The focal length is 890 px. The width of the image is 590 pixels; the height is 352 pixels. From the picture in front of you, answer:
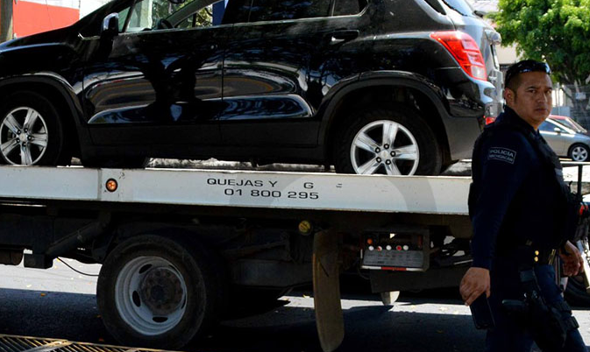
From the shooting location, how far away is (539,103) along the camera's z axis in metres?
3.77

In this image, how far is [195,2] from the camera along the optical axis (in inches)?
276

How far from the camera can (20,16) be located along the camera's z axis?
30.8 metres

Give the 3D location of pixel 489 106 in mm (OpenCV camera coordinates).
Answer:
(1261, -451, 5749)

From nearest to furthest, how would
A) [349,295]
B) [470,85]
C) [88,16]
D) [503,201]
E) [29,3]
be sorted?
[503,201], [470,85], [88,16], [349,295], [29,3]

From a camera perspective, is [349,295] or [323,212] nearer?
[323,212]

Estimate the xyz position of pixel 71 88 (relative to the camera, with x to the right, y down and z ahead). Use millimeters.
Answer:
(-1673, -660, 6679)

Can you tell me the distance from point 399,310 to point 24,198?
11.3ft

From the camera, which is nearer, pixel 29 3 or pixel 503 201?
pixel 503 201

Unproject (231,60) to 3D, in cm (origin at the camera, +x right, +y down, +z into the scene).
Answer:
(-45, -81, 626)

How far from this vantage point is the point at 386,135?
5.87 meters

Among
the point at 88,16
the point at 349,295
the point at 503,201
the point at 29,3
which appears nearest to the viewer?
the point at 503,201

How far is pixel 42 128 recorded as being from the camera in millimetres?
6772

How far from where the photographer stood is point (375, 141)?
5921 millimetres

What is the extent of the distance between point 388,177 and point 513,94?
68.3 inches

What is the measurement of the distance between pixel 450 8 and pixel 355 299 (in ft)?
10.6

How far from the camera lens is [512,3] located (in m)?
36.6

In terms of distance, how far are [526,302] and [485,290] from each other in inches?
9.1

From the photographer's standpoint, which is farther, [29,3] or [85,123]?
[29,3]

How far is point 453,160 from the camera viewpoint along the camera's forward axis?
5.85 metres

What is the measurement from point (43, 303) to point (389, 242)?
4.18 metres

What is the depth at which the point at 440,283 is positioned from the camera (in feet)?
19.5

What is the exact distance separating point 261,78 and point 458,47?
136cm
